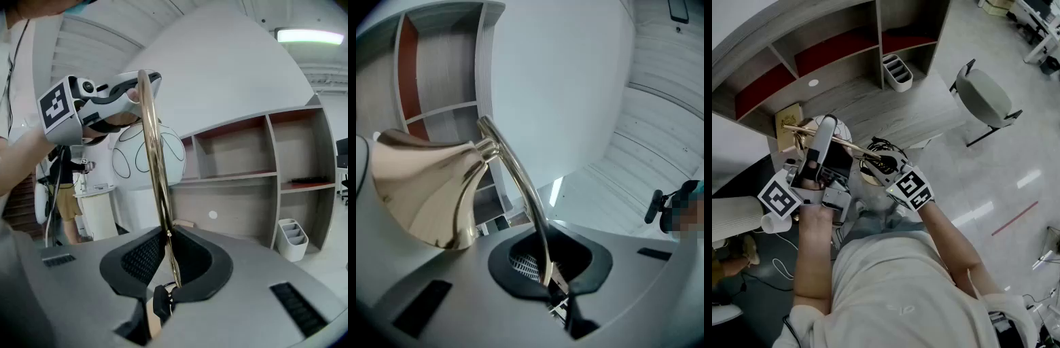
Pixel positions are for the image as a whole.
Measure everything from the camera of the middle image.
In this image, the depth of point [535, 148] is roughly 624 millimetres.
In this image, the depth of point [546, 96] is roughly 442 millimetres.
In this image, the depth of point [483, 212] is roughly 603 millimetres.
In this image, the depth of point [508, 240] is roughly 72 millimetres.
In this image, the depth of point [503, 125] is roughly 445 millimetres.
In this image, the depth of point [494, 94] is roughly 342 millimetres.
